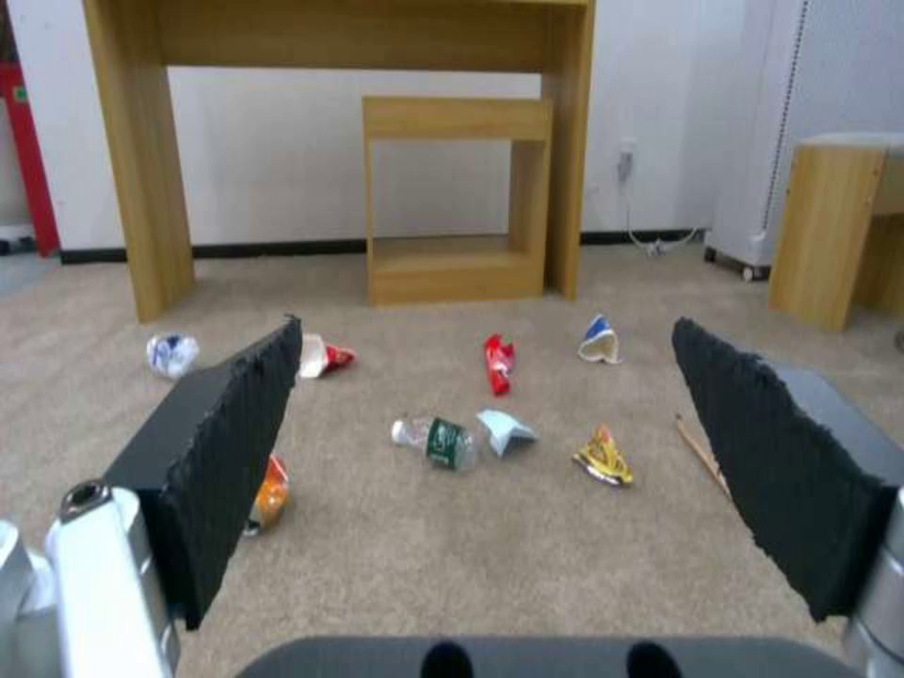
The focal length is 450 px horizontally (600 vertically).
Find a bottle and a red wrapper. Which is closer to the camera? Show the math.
Bottle: at (447, 443), depth ≈ 78.3 cm
Red wrapper: at (500, 354), depth ≈ 110.4 cm
Comparison: 78.3 < 110.4
Closer to the camera: bottle
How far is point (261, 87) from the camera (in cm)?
182.7
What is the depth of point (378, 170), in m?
1.962
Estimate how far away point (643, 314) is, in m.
1.427
